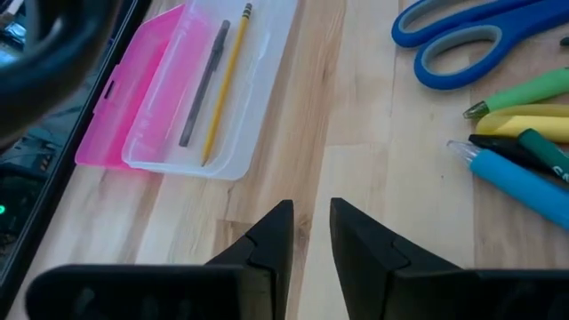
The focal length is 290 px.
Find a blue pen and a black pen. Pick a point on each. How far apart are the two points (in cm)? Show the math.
Blue pen: at (534, 191), depth ≈ 12.2 cm
Black pen: at (216, 54), depth ≈ 31.1 cm
Gap across the image ≈ 22.4 cm
Depth gap = 31.1 - 12.2 = 18.9 cm
Distance = sqrt(gap across the image^2 + depth gap^2) = sqrt(22.4^2 + 18.9^2) = 29.3 cm
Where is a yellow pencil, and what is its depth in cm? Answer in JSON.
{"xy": [212, 132], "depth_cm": 26.2}
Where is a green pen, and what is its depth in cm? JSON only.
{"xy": [546, 85], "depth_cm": 13.6}
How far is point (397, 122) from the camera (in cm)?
17.9
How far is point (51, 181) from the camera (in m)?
0.402
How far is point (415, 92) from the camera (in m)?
0.180
